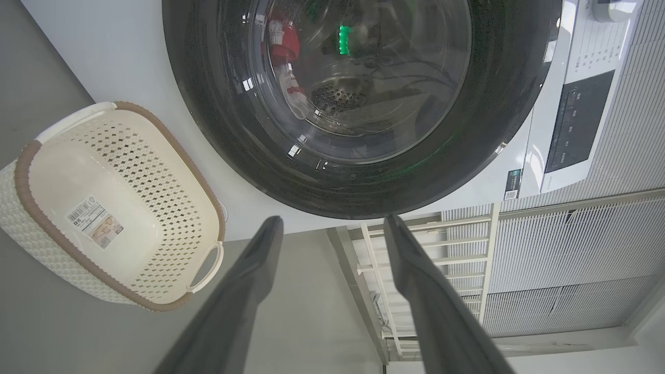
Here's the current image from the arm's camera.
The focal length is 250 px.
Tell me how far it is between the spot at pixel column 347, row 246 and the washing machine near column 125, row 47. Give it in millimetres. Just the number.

1679

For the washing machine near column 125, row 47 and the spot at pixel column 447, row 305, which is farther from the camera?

washing machine near column 125, row 47

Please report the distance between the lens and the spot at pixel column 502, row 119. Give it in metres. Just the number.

0.321

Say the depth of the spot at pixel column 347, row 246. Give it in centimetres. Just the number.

189.0

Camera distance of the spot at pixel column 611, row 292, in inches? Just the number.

83.1

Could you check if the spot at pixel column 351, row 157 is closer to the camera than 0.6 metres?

yes

